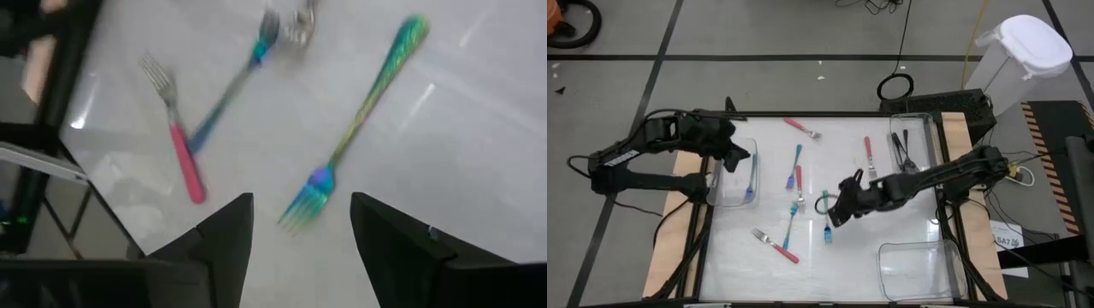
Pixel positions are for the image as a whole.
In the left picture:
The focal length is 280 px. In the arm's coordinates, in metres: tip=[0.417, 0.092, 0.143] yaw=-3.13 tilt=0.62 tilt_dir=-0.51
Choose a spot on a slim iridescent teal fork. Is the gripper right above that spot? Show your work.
Slim iridescent teal fork: pixel (354, 127)
Going straight down, the gripper lands at: (376, 168)
Error right in the image ≈ -0.020 m
Error up in the image ≈ 0.033 m
Image right, in the arm's axes = (cos(yaw), sin(yaw)) = (cos(-3.13), sin(-3.13)) = (-1.000, -0.012)
Image up, in the arm's axes = (-sin(yaw), cos(yaw)) = (0.012, -1.000)
Move = error right * image right + error up * image up = -0.020 * (-1.000, -0.012) + 0.033 * (0.012, -1.000) = (0.020, -0.033) m
New position = tip + move = (0.417, 0.092) + (0.020, -0.033) = (0.437, 0.059) m
Length of the move = sqrt(0.020^2 + (-0.033)^2) = 0.039 m
Lined up (within 0.02 m)? 0.039 >= 0.02, so no
